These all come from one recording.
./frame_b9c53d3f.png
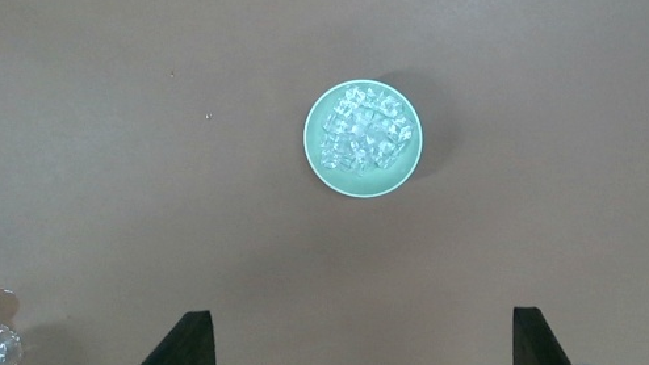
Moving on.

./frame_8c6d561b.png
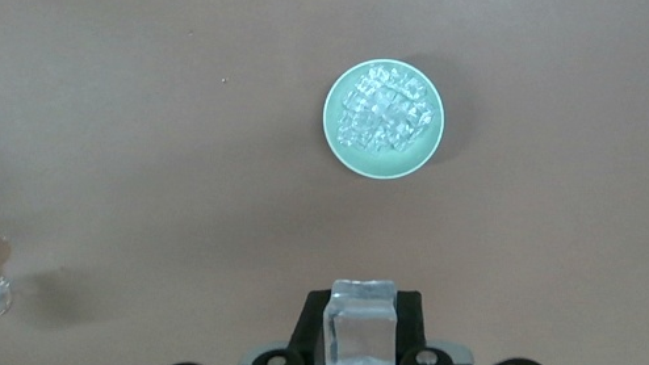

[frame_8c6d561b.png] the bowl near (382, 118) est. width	13.6 centimetres
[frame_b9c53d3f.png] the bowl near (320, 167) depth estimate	58.6 centimetres
